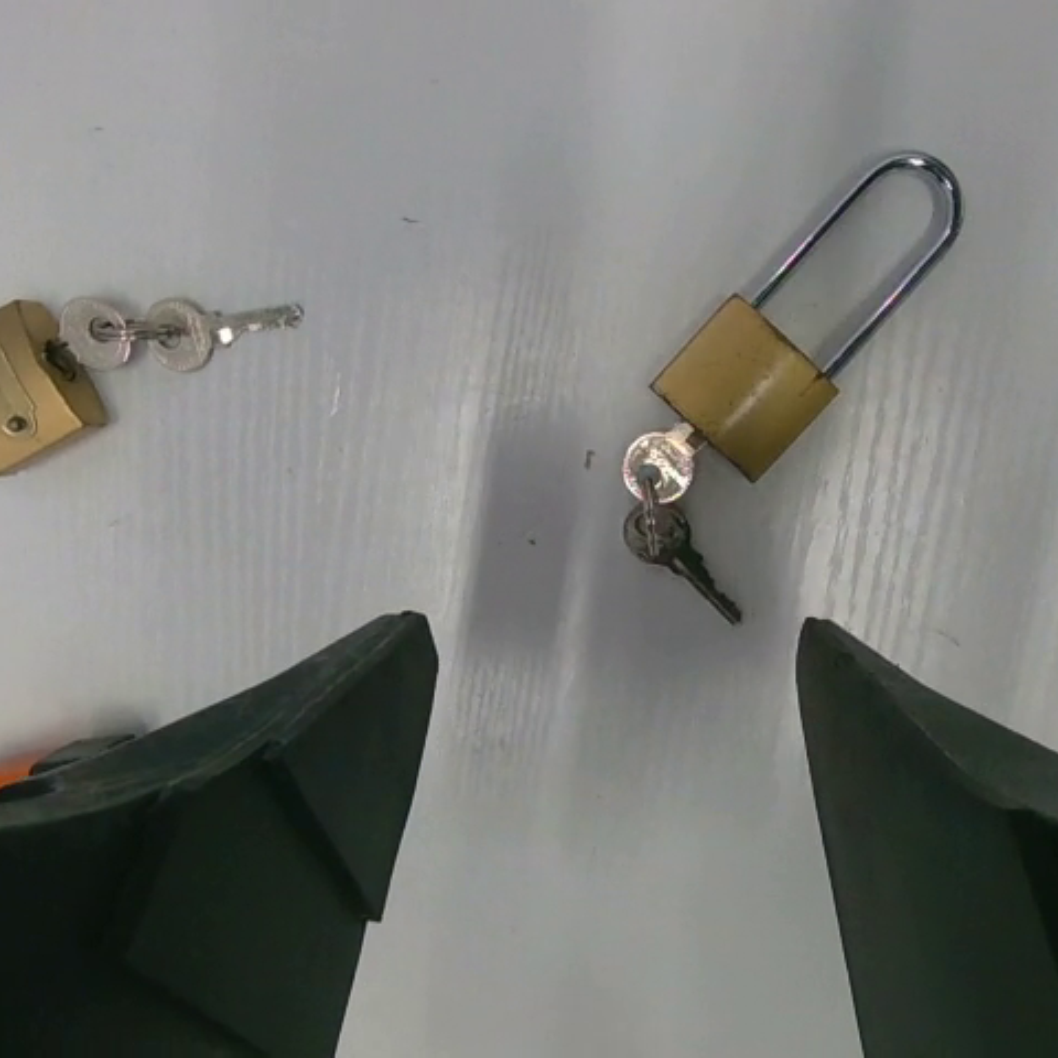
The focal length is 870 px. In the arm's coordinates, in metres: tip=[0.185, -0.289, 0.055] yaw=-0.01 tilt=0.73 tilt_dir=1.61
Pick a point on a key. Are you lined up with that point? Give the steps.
Key: pixel (195, 331)
Spot straight below the gripper: (627, 578)
Offset right in the picture ≈ -0.094 m
Offset up in the picture ≈ 0.053 m
Picture right, in the arm's axes = (cos(yaw), sin(yaw)) = (cos(-0.01), sin(-0.01)) = (1.000, -0.010)
Picture up, in the arm's axes = (-sin(yaw), cos(yaw)) = (0.010, 1.000)
Move = offset right × picture right + offset up × picture up = -0.094 × (1.000, -0.010) + 0.053 × (0.010, 1.000) = (-0.093, 0.054) m
Goal = tip + move = (0.185, -0.289) + (-0.093, 0.054) = (0.092, -0.235) m
Distance to move = √((-0.093)² + 0.054²) = 0.108 m
Lined up (within 0.02 m)? 0.108 ≥ 0.02, so no
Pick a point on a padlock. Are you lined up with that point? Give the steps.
Padlock: pixel (748, 391)
Spot straight below the gripper: (627, 578)
Offset right in the picture ≈ 0.025 m
Offset up in the picture ≈ 0.041 m
Picture right, in the arm's axes = (cos(yaw), sin(yaw)) = (cos(-0.01), sin(-0.01)) = (1.000, -0.010)
Picture up, in the arm's axes = (-sin(yaw), cos(yaw)) = (0.010, 1.000)
Move = offset right × picture right + offset up × picture up = 0.025 × (1.000, -0.010) + 0.041 × (0.010, 1.000) = (0.025, 0.041) m
Goal = tip + move = (0.185, -0.289) + (0.025, 0.041) = (0.210, -0.248) m
Distance to move = √(0.025² + 0.041²) = 0.048 m
Lined up (within 0.02 m)? 0.048 ≥ 0.02, so no
